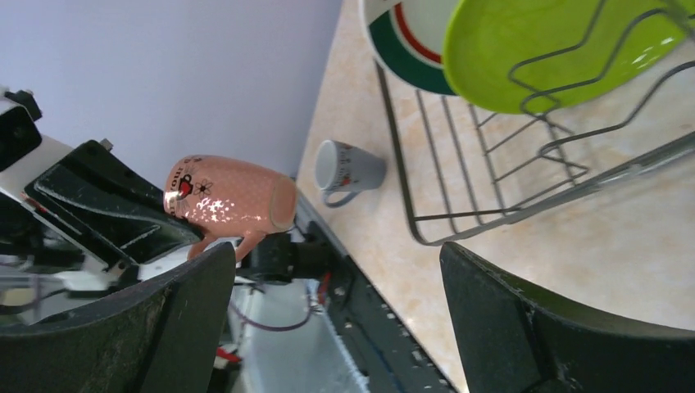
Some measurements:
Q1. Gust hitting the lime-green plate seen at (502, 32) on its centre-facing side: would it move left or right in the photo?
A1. Right.

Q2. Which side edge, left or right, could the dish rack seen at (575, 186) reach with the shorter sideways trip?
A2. Right.

